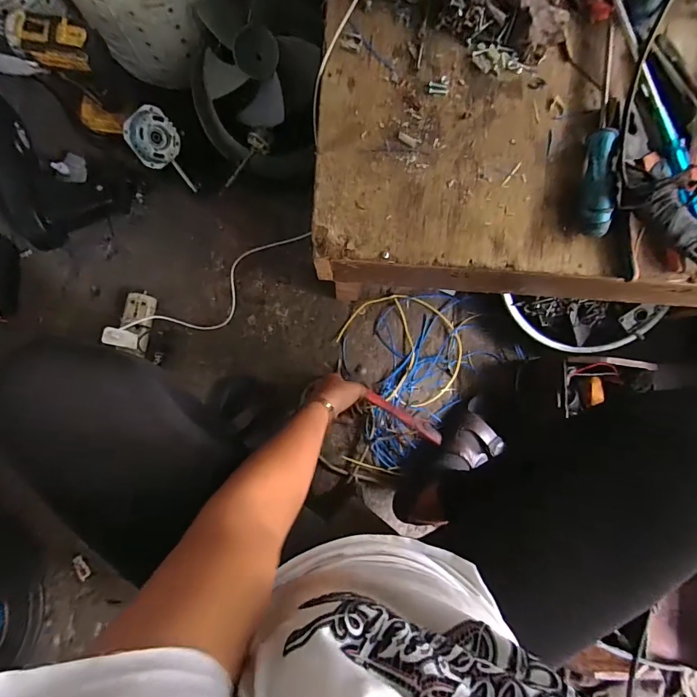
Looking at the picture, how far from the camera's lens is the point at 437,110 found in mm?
451

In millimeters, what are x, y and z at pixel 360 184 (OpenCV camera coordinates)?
(13, -176, 445)

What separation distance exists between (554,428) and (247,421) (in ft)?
1.65

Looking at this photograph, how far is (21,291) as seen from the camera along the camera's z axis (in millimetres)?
751

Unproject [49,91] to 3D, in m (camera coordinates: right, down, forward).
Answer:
(-0.549, -0.471, 0.758)

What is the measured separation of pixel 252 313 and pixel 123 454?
0.36 metres

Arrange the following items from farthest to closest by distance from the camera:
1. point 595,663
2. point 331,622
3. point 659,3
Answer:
point 595,663 → point 659,3 → point 331,622

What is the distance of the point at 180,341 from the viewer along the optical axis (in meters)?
0.74

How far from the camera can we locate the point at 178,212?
760 millimetres

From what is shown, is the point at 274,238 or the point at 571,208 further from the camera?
the point at 274,238

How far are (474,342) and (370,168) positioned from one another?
0.42m

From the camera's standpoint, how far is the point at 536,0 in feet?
1.43

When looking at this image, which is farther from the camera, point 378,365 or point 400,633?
point 378,365

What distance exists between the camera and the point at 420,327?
0.77 m

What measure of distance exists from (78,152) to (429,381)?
0.80 metres

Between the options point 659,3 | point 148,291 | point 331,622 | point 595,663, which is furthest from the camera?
point 148,291

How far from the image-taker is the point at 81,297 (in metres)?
0.76

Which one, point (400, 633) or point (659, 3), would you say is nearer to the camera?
point (400, 633)

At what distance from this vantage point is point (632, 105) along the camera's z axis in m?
0.45

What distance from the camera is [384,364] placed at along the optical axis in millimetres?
763

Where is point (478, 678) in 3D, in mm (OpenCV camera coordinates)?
(79, 201, 252)

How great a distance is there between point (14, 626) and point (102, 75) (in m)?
0.90

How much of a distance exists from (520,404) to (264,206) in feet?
1.94
